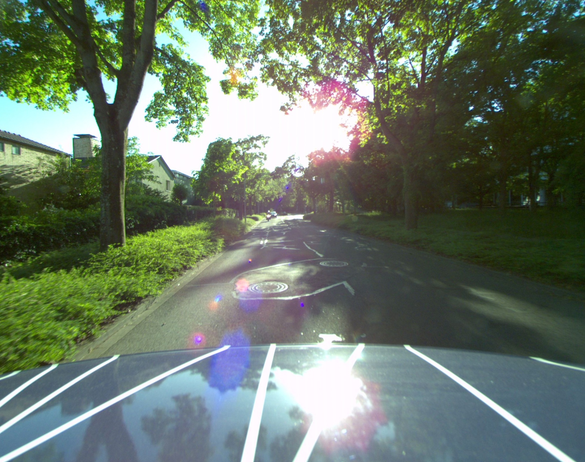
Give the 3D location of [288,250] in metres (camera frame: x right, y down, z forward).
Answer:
(-0.22, 0.86, 11.93)

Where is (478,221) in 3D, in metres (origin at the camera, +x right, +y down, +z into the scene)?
(12.75, -0.71, 19.07)

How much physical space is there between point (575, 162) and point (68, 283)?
1575 centimetres

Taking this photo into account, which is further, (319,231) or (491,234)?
(319,231)

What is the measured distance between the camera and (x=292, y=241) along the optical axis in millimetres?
15667

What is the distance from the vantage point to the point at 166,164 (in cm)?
3046

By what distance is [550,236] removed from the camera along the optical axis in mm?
11875

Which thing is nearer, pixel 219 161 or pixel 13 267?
pixel 13 267

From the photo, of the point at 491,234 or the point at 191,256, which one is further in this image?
the point at 491,234

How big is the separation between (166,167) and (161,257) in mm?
29096

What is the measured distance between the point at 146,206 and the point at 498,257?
16.7 metres

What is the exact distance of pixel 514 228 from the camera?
14.0 metres

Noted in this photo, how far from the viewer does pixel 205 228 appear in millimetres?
12766

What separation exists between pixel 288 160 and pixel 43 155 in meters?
36.0

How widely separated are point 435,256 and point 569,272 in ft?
11.3

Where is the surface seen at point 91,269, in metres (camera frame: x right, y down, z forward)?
(-4.06, 0.76, 5.02)

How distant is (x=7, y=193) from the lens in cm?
727

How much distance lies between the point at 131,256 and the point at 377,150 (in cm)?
2744

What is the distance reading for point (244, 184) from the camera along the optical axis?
2899cm

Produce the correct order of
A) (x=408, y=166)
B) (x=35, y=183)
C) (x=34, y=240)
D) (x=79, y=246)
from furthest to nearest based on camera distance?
(x=35, y=183) → (x=408, y=166) → (x=79, y=246) → (x=34, y=240)

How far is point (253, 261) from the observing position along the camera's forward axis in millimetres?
8802

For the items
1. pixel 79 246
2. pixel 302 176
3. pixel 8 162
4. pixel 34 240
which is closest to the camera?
pixel 34 240

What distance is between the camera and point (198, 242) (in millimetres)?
8784
